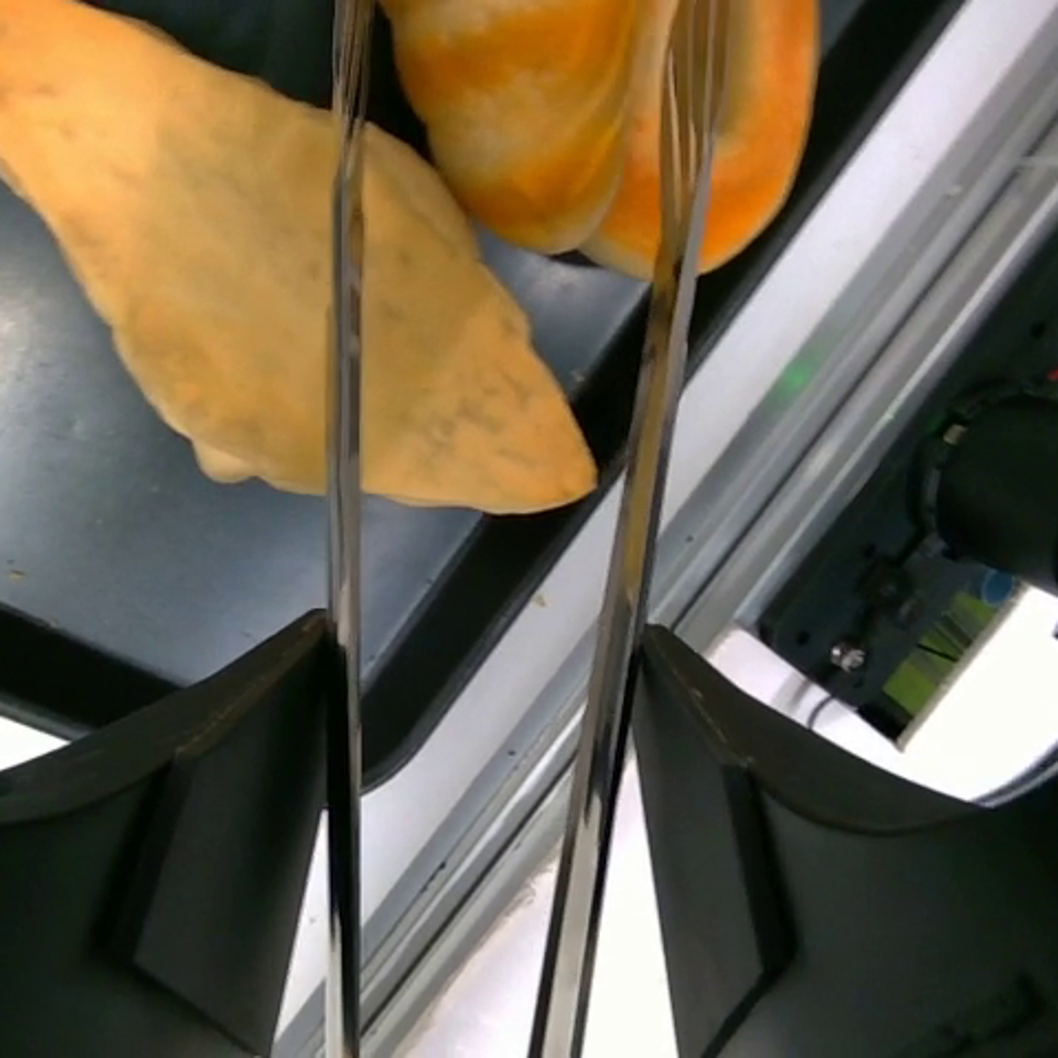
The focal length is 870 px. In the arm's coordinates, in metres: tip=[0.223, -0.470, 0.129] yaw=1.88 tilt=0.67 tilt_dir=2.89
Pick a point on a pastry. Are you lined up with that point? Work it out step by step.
Pastry: at (254, 287)
Going straight down, the gripper lands at: (347, 480)
Error right in the image ≈ -0.026 m
Error up in the image ≈ 0.056 m
Image right, in the arm's axes = (cos(yaw), sin(yaw)) = (cos(1.88), sin(1.88)) = (-0.304, 0.953)
Image up, in the arm's axes = (-sin(yaw), cos(yaw)) = (-0.953, -0.304)
Move = error right × image right + error up × image up = -0.026 × (-0.304, 0.953) + 0.056 × (-0.953, -0.304) = (-0.045, -0.042) m
New position = tip + move = (0.223, -0.470) + (-0.045, -0.042) = (0.178, -0.512) m
Distance to move = √((-0.045)² + (-0.042)²) = 0.062 m
Lined up (within 0.02 m)? 0.062 ≥ 0.02, so no
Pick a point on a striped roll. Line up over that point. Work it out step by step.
Striped roll: at (541, 111)
Going straight down, the gripper lands at: (347, 480)
Error right in the image ≈ 0.033 m
Error up in the image ≈ 0.090 m
Image right, in the arm's axes = (cos(yaw), sin(yaw)) = (cos(1.88), sin(1.88)) = (-0.304, 0.953)
Image up, in the arm's axes = (-sin(yaw), cos(yaw)) = (-0.953, -0.304)
Move = error right × image right + error up × image up = 0.033 × (-0.304, 0.953) + 0.090 × (-0.953, -0.304) = (-0.096, 0.004) m
New position = tip + move = (0.223, -0.470) + (-0.096, 0.004) = (0.127, -0.466) m
Distance to move = √((-0.096)² + 0.004²) = 0.096 m
Already lined up (within 0.02 m)? 0.096 ≥ 0.02, so no
